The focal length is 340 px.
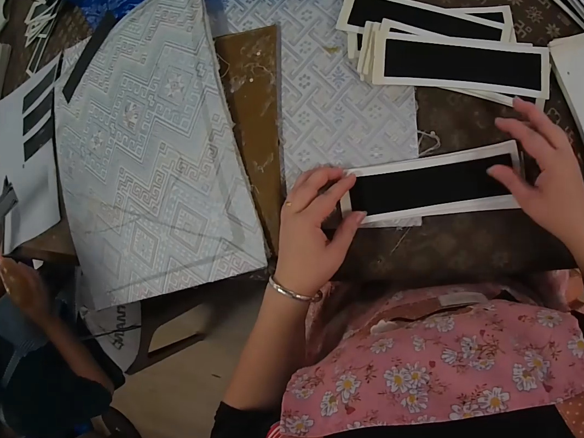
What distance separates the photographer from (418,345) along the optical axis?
235 mm

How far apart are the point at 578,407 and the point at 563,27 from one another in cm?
42.8

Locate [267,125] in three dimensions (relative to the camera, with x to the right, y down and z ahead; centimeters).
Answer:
(-3.2, -11.1, 39.6)

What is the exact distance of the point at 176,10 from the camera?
41.2 cm

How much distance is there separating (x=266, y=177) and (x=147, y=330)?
783 mm

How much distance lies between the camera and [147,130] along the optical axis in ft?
1.468

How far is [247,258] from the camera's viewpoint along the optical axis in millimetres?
410

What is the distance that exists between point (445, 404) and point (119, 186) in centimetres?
50.0

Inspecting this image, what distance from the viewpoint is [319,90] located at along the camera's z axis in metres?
0.379

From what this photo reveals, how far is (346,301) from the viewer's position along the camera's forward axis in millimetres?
449

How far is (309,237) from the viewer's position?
34.0cm

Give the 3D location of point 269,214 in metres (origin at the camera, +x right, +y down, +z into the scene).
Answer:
(-0.027, -0.005, 0.406)

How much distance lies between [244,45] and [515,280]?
471mm

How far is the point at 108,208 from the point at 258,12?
1.222 ft

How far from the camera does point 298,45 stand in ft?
1.255

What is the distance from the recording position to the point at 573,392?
0.469 feet

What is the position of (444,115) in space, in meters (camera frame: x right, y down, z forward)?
(0.168, -0.116, 0.335)
